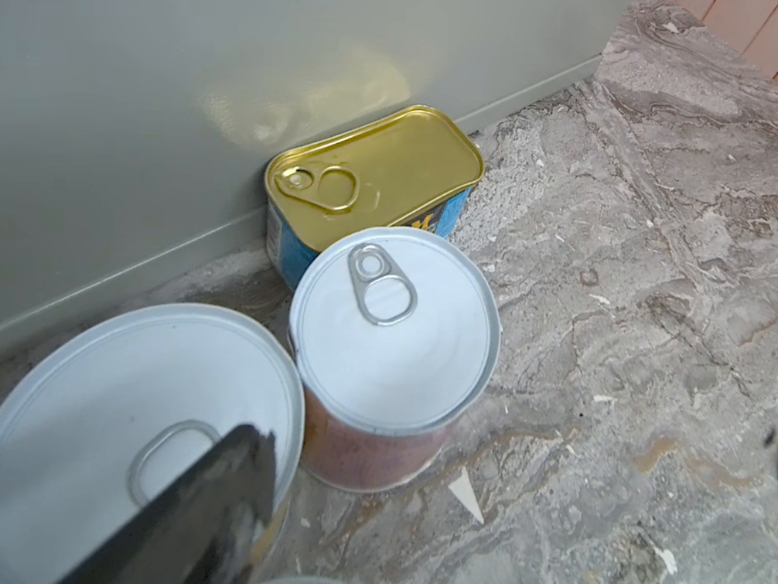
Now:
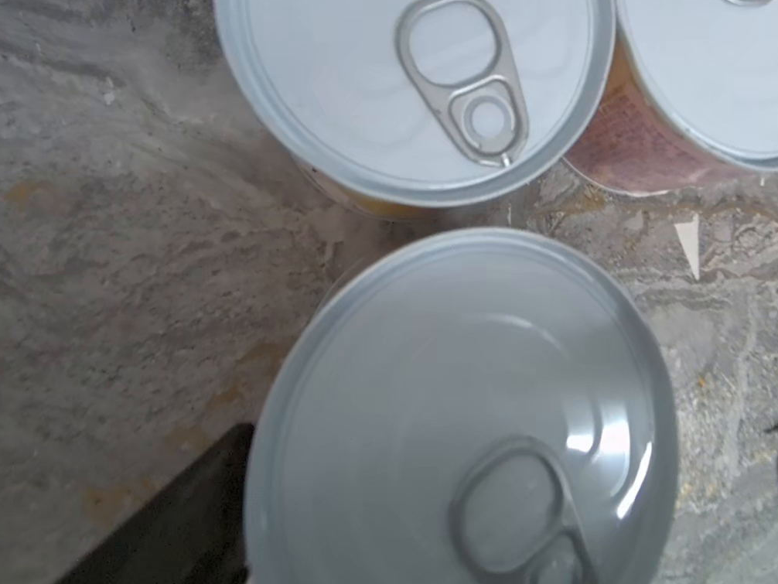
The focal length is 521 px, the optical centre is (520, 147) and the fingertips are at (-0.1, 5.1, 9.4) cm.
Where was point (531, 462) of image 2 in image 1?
out of view
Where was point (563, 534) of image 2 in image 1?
out of view
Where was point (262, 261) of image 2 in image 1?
out of view
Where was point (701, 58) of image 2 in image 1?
[376, 372]
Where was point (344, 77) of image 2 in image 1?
[86, 540]
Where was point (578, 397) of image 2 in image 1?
out of view
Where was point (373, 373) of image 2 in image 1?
out of view
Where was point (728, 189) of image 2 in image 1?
[481, 431]
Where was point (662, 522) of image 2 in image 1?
out of view
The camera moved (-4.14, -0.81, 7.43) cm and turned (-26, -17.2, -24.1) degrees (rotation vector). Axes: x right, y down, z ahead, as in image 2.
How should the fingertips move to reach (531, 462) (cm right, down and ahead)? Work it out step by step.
Same point in image 1: out of view, so can't triangulate
Estimated depth ≈ 9.3 cm
Right of the camera ≈ 0.2 cm
Down from the camera ≈ 5.3 cm
From the fingertips = (right, down, depth) - fingertips = (0.2, 5.3, 9.3) - (-0.1, 5.1, 9.4) = (0.3, 0.2, -0.1) cm
Between the fingers? yes
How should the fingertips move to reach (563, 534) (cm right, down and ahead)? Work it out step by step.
Same point in image 1: out of view, so can't triangulate
Estimated depth ≈ 9.3 cm
Right of the camera ≈ 0.8 cm
Down from the camera ≈ 6.5 cm
From the fingertips = (right, down, depth) - fingertips = (0.8, 6.5, 9.3) - (-0.1, 5.1, 9.4) = (0.9, 1.4, -0.1) cm
Between the fingers? maybe
